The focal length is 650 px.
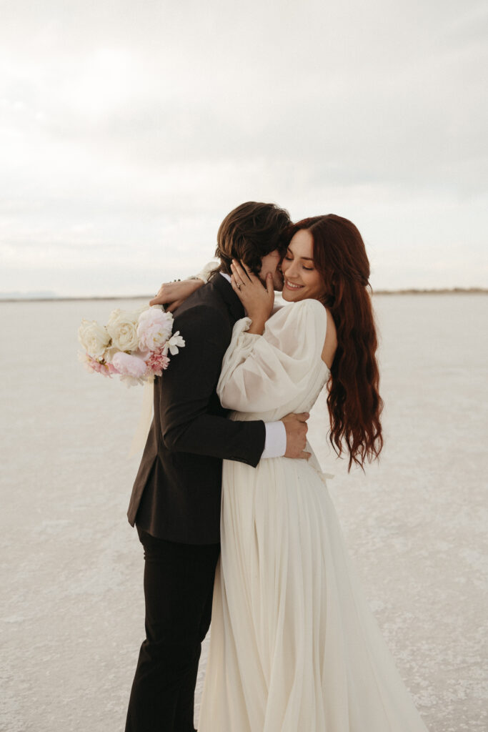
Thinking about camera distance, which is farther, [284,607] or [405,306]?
[405,306]

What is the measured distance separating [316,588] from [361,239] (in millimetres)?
1230

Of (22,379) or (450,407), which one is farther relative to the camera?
(22,379)

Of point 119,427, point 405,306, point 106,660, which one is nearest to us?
point 106,660

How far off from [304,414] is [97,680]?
5.58 feet

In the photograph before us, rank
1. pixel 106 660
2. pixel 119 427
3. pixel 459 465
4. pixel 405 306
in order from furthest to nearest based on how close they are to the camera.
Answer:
pixel 405 306 → pixel 119 427 → pixel 459 465 → pixel 106 660

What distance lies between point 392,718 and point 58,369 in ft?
41.1

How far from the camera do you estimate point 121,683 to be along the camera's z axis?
296 cm

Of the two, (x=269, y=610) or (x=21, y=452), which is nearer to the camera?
(x=269, y=610)

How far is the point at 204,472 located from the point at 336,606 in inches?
24.8

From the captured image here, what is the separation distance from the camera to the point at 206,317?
207 cm

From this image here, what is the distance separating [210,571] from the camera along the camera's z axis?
223 cm

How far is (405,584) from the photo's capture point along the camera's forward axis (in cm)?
388

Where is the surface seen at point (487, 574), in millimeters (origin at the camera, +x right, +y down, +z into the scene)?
(1492, 1275, 3967)

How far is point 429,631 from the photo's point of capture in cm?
336

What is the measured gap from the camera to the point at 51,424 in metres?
8.38

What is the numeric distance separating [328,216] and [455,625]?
2.32m

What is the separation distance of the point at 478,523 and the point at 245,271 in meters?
3.38

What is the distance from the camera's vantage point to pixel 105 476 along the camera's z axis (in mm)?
6059

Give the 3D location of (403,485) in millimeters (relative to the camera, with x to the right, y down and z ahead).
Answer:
(1408, 1052, 5727)

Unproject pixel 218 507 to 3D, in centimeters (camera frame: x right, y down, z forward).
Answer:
(-8, 48, 219)

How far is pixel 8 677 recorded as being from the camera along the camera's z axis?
301 centimetres

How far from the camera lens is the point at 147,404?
258 centimetres
